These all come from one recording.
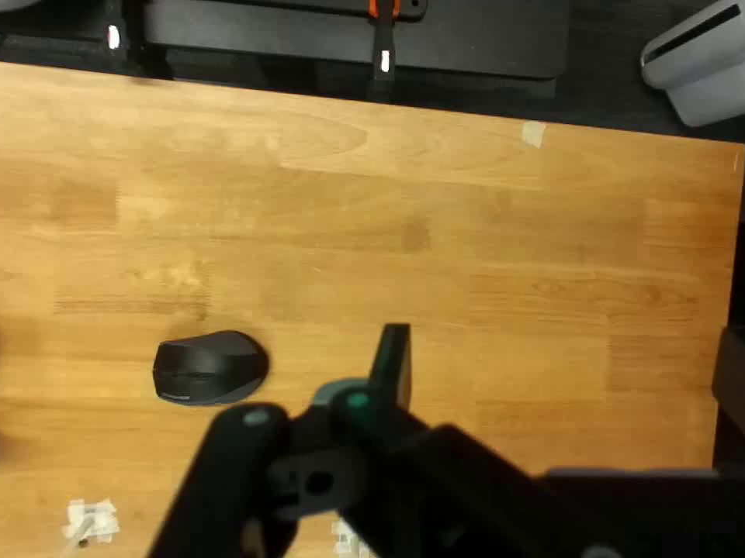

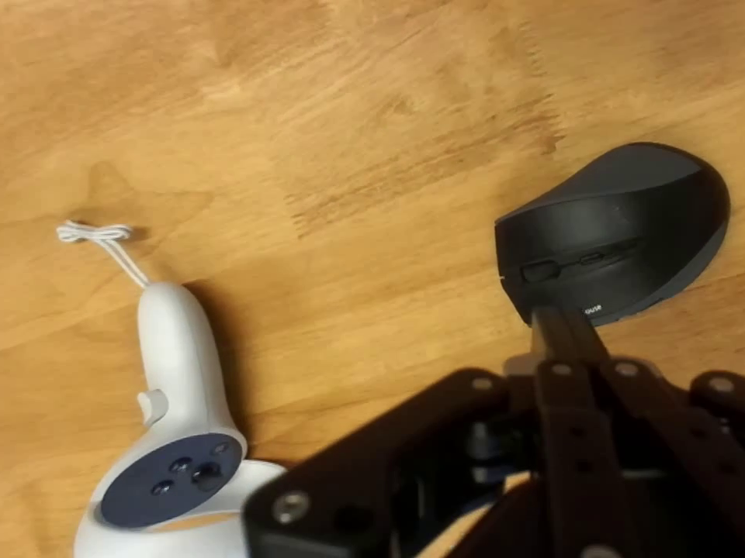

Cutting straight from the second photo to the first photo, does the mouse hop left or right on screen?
Left.
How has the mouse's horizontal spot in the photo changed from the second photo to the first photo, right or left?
Left.
